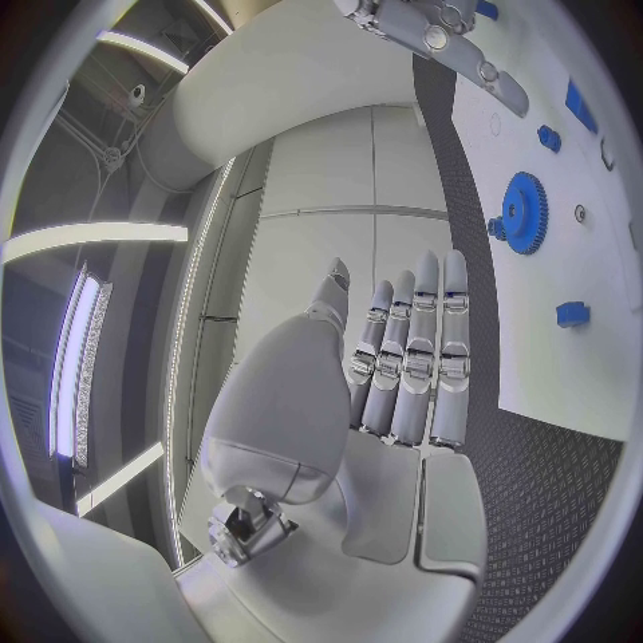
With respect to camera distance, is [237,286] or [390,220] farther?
[237,286]

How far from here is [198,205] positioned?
1073 millimetres

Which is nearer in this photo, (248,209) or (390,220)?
(390,220)

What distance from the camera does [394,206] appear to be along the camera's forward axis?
0.829 meters

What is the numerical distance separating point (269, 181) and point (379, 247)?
81.3 cm

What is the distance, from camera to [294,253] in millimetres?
950

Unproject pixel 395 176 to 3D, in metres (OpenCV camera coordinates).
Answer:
(0.390, -0.640, 0.838)

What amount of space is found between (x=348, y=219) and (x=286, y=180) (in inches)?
19.41

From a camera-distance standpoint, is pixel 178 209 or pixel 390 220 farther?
pixel 178 209

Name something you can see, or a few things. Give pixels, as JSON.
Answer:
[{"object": "blue gear", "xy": [524, 213]}]

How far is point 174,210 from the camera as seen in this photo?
4.082ft

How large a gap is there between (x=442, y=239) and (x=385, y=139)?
2.002 feet

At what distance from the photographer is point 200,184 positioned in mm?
1117

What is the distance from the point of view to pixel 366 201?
2.852 ft

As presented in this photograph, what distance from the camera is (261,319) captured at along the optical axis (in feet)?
3.143

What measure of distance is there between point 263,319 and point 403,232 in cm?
81.0

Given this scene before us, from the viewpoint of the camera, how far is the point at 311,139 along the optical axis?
100.6 cm

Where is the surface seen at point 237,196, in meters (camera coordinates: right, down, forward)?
(-0.812, -0.946, 1.452)
